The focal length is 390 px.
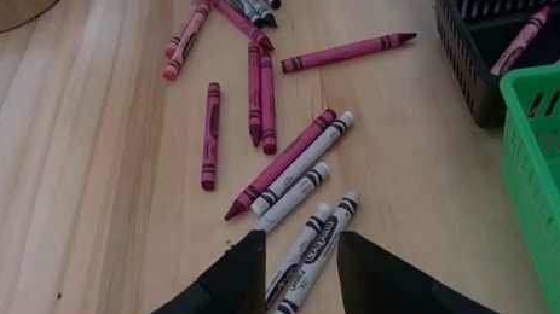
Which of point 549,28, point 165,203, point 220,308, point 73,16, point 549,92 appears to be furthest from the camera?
point 73,16

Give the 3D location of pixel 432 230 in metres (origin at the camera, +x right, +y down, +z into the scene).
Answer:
(0.076, 0.037, 0.195)

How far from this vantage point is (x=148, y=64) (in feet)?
1.01

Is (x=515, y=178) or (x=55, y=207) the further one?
(x=55, y=207)

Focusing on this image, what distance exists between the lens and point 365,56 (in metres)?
0.27

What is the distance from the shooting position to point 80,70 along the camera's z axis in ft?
1.05

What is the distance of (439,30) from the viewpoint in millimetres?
260

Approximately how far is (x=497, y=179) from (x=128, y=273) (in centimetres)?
20.3

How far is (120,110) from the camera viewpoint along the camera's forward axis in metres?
0.28

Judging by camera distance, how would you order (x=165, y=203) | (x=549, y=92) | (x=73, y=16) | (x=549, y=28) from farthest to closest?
(x=73, y=16), (x=549, y=28), (x=165, y=203), (x=549, y=92)

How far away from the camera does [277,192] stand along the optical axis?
216 millimetres

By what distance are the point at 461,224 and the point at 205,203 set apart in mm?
138

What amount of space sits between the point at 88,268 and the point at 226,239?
0.267 feet

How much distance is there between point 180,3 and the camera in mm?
349

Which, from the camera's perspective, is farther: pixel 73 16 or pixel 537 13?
pixel 73 16

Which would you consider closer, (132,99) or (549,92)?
(549,92)

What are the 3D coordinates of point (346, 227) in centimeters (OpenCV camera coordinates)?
(3.5, 3.7, 20.4)

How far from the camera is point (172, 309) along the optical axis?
0.06 m

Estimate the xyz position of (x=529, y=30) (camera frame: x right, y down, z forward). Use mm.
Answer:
(154, -78, 250)

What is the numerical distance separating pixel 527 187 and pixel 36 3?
0.43 meters

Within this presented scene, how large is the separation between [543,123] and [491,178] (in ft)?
0.12

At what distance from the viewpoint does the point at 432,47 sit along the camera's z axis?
0.873 feet

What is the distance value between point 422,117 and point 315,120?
6.3 centimetres
